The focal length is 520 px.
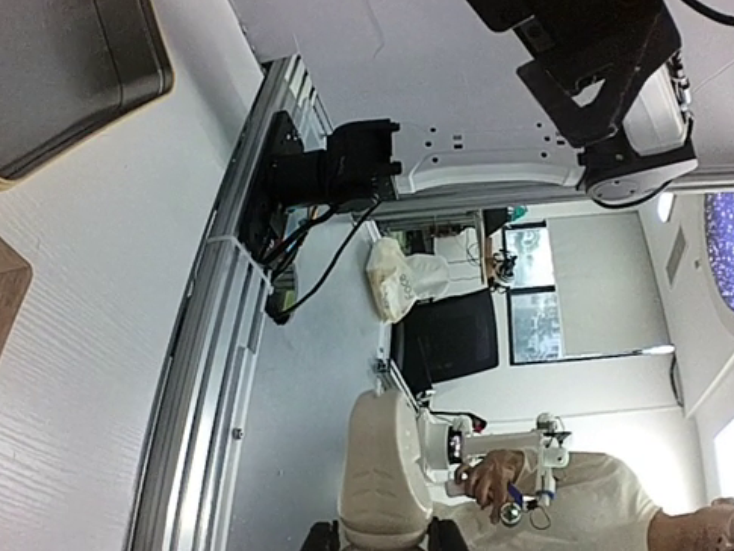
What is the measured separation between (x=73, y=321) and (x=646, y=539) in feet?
3.301

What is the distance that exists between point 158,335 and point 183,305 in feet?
0.145

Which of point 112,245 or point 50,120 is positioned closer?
point 50,120

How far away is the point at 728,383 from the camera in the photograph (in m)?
3.456

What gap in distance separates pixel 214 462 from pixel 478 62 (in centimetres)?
55.8

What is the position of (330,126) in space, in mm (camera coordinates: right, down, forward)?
(-54, -218, 734)

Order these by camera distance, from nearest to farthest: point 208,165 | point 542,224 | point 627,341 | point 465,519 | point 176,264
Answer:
point 176,264 < point 208,165 < point 465,519 < point 627,341 < point 542,224

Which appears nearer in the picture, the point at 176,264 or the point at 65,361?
the point at 65,361

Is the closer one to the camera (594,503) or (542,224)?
(594,503)

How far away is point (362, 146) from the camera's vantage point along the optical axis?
0.510 meters

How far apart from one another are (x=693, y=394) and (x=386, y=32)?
4682mm

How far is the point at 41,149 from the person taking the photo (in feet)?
0.907

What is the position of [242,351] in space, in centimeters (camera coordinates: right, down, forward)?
(-11.9, 7.3, 48.2)

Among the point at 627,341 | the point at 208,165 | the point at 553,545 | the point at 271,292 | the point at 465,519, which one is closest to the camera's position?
the point at 208,165

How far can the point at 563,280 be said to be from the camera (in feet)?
16.710

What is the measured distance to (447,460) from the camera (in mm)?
1086

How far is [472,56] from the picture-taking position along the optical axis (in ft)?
2.017

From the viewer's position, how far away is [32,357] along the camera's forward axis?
263mm

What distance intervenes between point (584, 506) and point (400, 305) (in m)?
0.530

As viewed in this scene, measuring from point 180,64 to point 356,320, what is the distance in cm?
51.0

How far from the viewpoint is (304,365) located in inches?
24.56

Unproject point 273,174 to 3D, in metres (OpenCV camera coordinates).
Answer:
(-0.103, -0.110, 0.553)

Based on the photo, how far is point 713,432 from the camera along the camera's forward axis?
365.4cm
